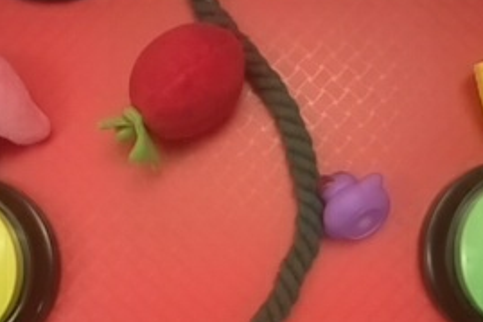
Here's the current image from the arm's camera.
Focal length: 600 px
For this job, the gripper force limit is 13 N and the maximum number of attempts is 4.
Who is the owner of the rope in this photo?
The photo cannot show who owns the rope.
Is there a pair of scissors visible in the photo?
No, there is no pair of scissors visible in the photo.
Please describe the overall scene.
A dark, twisted rope runs across a red surface with a faint woven-looking texture, with a rounded red object with green leaf-like strips on one side and a small purple object on the other. Parts of a yellow and a green round item with black rims appear at the lower left and lower right edges. A pink object and another yellow object are also partly visible at the sides.
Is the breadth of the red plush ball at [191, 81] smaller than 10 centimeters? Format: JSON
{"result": true}
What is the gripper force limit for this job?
The limit is 13 N.
